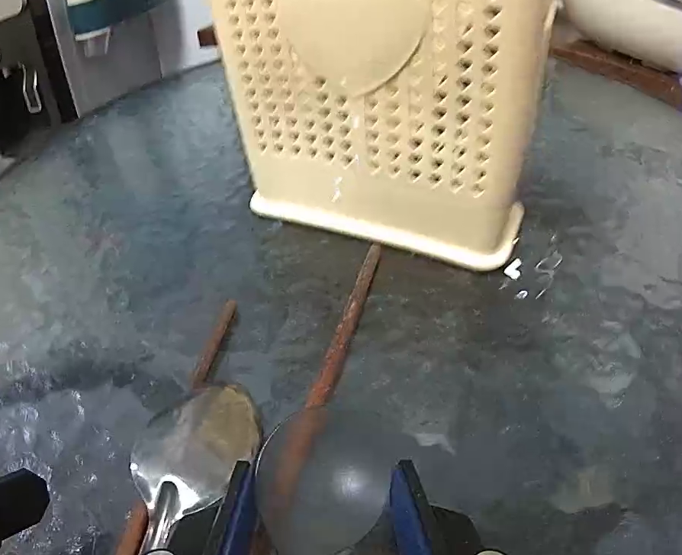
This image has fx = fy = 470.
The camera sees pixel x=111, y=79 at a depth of 78 centimeters.
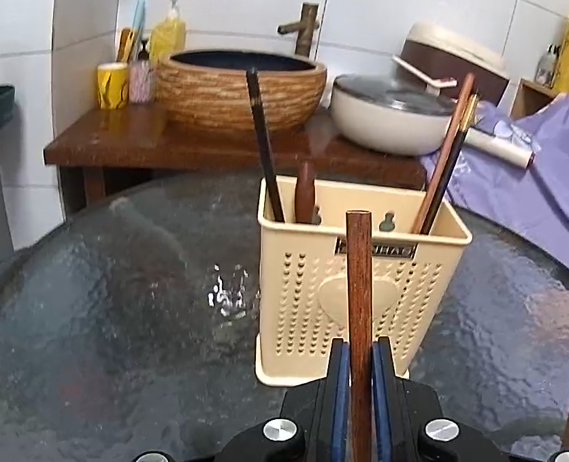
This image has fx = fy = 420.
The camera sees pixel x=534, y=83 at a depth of 115 centimeters.
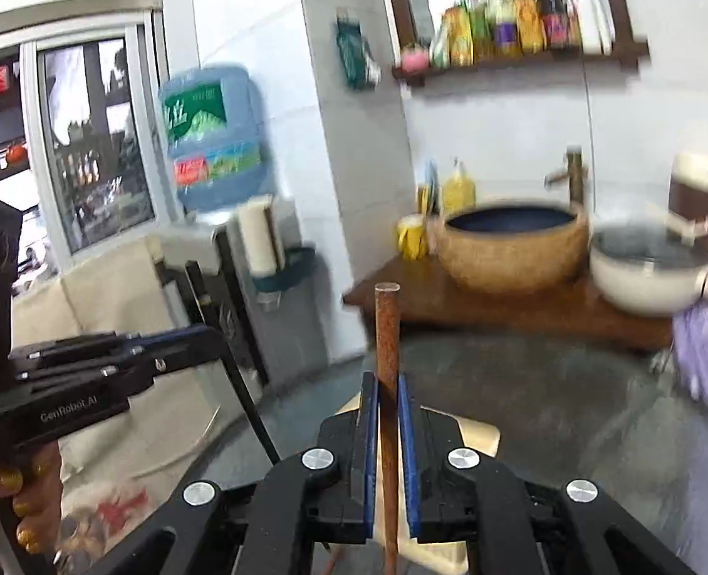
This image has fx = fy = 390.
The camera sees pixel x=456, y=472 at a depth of 7 centimeters.
